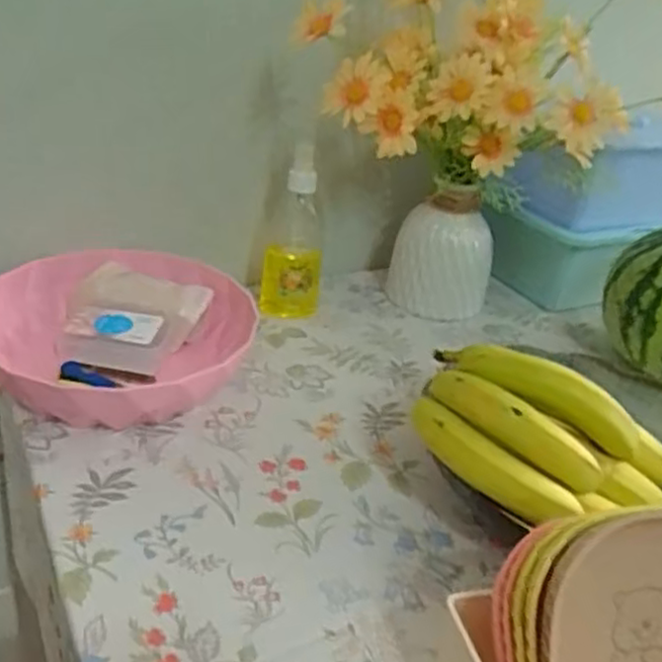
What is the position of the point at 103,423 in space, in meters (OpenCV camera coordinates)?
(-0.177, 0.072, 0.554)

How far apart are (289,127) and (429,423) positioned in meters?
0.387

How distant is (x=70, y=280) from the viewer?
68.0 centimetres

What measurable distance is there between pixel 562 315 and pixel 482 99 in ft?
1.006

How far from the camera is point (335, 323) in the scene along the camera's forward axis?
2.524 feet

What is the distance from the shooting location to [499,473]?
0.464 meters

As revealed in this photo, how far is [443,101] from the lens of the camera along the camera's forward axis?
65.3 centimetres

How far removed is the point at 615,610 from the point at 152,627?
9.81 inches

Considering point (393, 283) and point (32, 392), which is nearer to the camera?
point (32, 392)

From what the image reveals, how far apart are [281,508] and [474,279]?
0.365 m

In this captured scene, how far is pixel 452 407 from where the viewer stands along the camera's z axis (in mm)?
491

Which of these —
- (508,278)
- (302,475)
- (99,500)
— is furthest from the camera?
(508,278)

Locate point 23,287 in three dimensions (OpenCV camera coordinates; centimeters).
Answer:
(-28.5, -4.1, 64.9)

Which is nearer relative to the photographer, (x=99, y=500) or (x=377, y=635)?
(x=377, y=635)

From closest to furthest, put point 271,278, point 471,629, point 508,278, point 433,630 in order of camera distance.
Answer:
1. point 471,629
2. point 433,630
3. point 271,278
4. point 508,278

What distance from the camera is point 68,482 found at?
508 mm

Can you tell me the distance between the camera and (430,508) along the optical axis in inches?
21.38

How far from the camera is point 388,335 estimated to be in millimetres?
761

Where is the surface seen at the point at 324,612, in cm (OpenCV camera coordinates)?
(-0.4, 17.0, 45.1)

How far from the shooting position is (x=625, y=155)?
0.758 m

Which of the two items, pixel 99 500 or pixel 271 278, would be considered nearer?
pixel 99 500

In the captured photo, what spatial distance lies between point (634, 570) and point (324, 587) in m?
0.187

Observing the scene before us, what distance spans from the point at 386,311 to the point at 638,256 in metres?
0.259
